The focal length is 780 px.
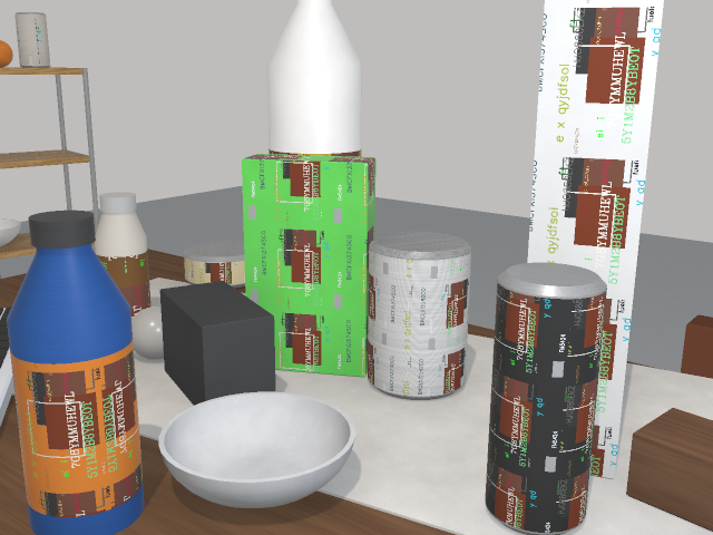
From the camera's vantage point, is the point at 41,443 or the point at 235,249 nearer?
the point at 41,443

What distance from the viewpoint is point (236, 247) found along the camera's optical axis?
0.861 m

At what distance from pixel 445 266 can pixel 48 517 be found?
0.288 meters

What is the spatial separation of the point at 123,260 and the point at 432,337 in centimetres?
28.4

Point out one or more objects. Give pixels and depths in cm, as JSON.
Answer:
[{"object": "bowl", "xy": [257, 447], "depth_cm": 47.9}, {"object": "can", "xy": [215, 263], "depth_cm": 81.8}, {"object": "block", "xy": [216, 341], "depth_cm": 51.5}]

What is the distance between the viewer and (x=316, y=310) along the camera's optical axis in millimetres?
593

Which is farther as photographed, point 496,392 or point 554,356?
point 496,392

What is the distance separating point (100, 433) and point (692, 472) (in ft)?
0.997

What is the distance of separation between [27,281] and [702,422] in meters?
0.368

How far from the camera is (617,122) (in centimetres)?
40.7

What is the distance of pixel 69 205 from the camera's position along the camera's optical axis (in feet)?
6.590

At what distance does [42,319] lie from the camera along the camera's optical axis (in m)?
0.366

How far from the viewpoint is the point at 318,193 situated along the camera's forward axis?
569mm

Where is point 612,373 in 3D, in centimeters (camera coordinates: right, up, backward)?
(14.5, -6.0, -44.0)

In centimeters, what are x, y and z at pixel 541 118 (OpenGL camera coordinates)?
(10.0, 8.0, -42.0)

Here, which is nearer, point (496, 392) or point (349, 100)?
point (496, 392)

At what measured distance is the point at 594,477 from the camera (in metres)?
0.457

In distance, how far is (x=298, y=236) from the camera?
22.87 inches
